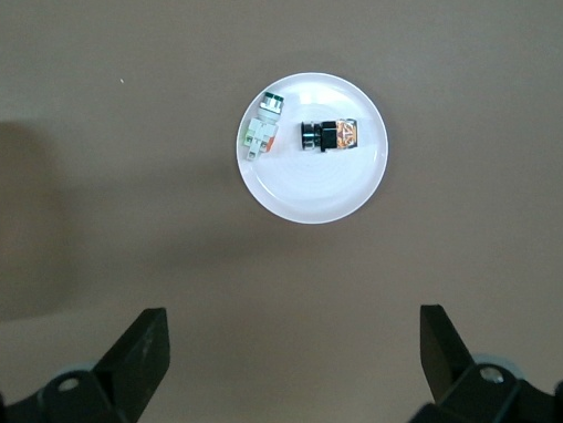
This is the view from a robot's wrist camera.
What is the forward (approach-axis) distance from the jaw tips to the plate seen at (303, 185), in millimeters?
379
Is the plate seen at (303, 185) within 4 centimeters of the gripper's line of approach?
yes
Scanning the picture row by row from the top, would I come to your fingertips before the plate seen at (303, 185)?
no
